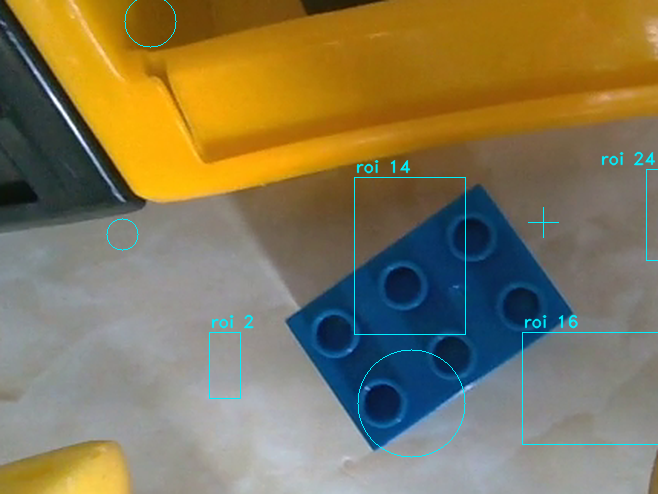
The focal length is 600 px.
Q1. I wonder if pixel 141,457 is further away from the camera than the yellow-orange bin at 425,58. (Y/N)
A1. Y.

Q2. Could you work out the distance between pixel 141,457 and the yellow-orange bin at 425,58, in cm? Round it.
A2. It's about 11 cm.

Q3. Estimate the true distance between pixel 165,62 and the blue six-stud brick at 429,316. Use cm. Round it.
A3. Just about 6 cm.

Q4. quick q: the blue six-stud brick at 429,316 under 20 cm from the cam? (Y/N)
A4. Y.

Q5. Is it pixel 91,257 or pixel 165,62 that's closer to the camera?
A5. Pretty sure it's pixel 165,62.

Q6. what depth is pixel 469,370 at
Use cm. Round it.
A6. Roughly 11 cm from the viewpoint.

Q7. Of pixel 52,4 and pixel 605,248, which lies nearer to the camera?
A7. It's pixel 52,4.

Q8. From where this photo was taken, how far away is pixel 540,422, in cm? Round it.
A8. Somewhere near 13 cm.

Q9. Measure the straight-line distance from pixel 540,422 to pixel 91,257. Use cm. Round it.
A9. My estimate is 11 cm.

